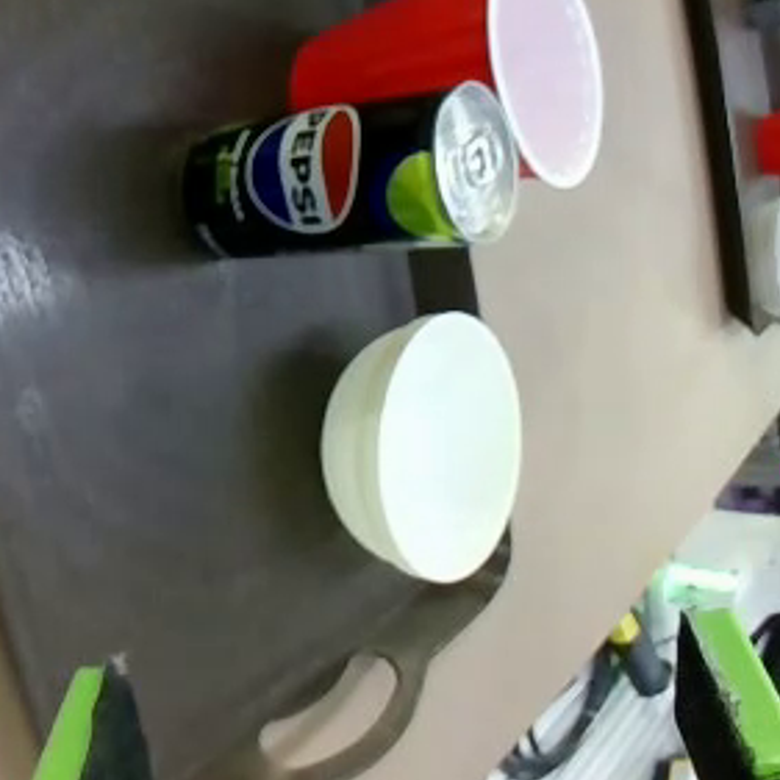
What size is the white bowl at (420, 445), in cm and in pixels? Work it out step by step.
Physical size: about 10.4 cm
Opposite edges: (420, 317), (420, 578)
Apparent size = 578 - 317 = 261 px
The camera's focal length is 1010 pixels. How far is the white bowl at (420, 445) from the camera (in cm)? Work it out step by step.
Depth = focal length * physical size / apparent size = 1010 * 10.4 / 261 = 40.2 cm
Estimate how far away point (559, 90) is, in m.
0.402
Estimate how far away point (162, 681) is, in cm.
34.6
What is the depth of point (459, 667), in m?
0.514
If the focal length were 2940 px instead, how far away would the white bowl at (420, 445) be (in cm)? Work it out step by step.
Depth = focal length * physical size / apparent size = 2940 * 10.4 / 261 = 117.1 cm
